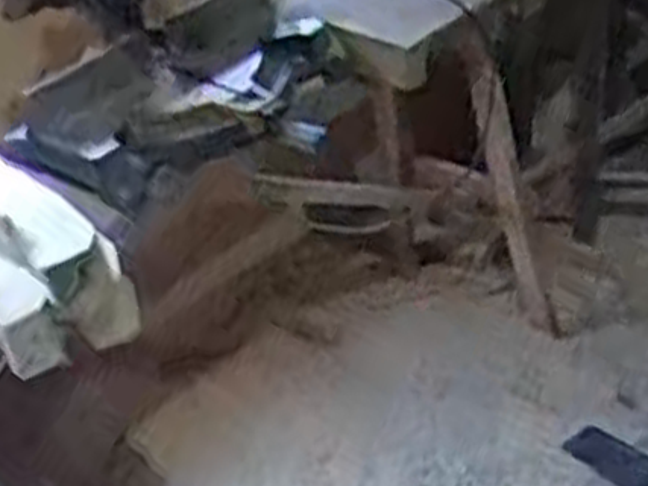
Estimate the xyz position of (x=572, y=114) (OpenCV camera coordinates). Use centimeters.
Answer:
(56.6, -29.3, 260.7)

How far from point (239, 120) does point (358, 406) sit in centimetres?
72.9

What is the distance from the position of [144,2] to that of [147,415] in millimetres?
774

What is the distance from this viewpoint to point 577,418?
215.0cm

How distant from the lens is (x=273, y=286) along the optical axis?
89.94 inches

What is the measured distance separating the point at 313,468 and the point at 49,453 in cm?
45.0

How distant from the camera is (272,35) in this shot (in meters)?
1.722

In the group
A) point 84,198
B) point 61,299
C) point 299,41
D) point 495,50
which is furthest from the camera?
point 495,50

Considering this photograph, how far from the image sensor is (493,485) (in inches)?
78.73

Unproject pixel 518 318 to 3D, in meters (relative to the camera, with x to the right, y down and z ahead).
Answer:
(0.379, 0.146, 2.232)

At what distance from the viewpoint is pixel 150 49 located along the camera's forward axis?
64.81 inches

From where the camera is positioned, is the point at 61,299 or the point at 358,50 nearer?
the point at 61,299

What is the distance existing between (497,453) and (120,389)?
26.35 inches

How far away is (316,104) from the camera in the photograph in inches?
71.98

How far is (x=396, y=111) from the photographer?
6.103 ft

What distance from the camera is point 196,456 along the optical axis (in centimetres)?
202.9

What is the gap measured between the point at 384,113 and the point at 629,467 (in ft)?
2.828

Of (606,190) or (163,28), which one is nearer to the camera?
(163,28)

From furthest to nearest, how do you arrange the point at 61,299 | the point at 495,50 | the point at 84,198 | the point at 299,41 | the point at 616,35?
the point at 616,35 → the point at 495,50 → the point at 299,41 → the point at 84,198 → the point at 61,299

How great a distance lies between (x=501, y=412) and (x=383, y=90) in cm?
67.5

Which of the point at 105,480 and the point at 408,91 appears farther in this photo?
the point at 105,480

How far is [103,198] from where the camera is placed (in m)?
1.541

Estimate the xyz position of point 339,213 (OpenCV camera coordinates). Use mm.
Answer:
(28, -53, 2088)
